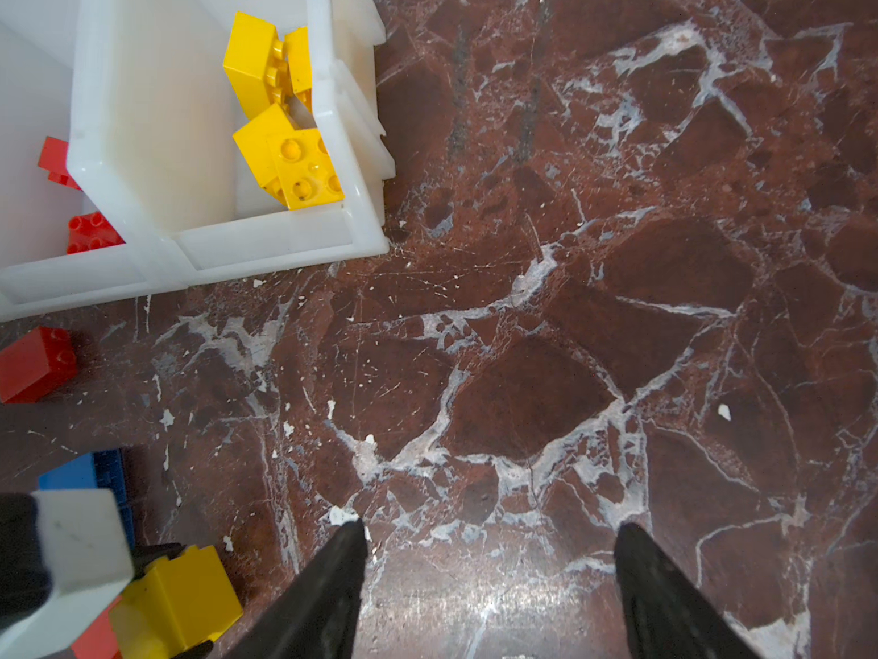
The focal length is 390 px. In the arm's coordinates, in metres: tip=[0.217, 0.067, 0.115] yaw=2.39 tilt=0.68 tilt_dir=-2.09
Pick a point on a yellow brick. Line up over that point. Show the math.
Yellow brick: pixel (307, 178)
Going straight down, the gripper lands at: (520, 463)
Offset right in the picture ≈ -0.093 m
Offset up in the picture ≈ 0.128 m
Picture right, in the arm's axes = (cos(yaw), sin(yaw)) = (cos(2.39), sin(2.39)) = (-0.731, 0.683)
Picture up, in the arm's axes = (-sin(yaw), cos(yaw)) = (-0.683, -0.731)
Move = offset right * picture right + offset up * picture up = -0.093 * (-0.731, 0.683) + 0.128 * (-0.683, -0.731) = (-0.019, -0.157) m
Goal = tip + move = (0.217, 0.067) + (-0.019, -0.157) = (0.198, -0.090) m
Length of the move = sqrt((-0.019)^2 + (-0.157)^2) = 0.158 m
Lined up already (within 0.02 m)? 0.158 >= 0.02, so no
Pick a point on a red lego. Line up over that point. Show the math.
Red lego: pixel (34, 363)
Going straight down, the gripper lands at: (520, 463)
Offset right in the picture ≈ -0.301 m
Offset up in the picture ≈ 0.053 m
Picture right, in the arm's axes = (cos(yaw), sin(yaw)) = (cos(2.39), sin(2.39)) = (-0.731, 0.683)
Picture up, in the arm's axes = (-sin(yaw), cos(yaw)) = (-0.683, -0.731)
Move = offset right * picture right + offset up * picture up = -0.301 * (-0.731, 0.683) + 0.053 * (-0.683, -0.731) = (0.184, -0.244) m
Goal = tip + move = (0.217, 0.067) + (0.184, -0.244) = (0.401, -0.177) m
Length of the move = sqrt(0.184^2 + (-0.244)^2) = 0.306 m
Lined up already (within 0.02 m)? 0.306 >= 0.02, so no
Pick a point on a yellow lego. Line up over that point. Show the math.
Yellow lego: pixel (178, 608)
Going straight down, the gripper lands at: (520, 463)
Offset right in the picture ≈ -0.159 m
Offset up in the picture ≈ -0.058 m
Picture right, in the arm's axes = (cos(yaw), sin(yaw)) = (cos(2.39), sin(2.39)) = (-0.731, 0.683)
Picture up, in the arm's axes = (-sin(yaw), cos(yaw)) = (-0.683, -0.731)
Move = offset right * picture right + offset up * picture up = -0.159 * (-0.731, 0.683) + (-0.058) * (-0.683, -0.731) = (0.156, -0.066) m
Goal = tip + move = (0.217, 0.067) + (0.156, -0.066) = (0.373, 0.001) m
Length of the move = sqrt(0.156^2 + (-0.066)^2) = 0.169 m
Lined up already (within 0.02 m)? 0.169 >= 0.02, so no
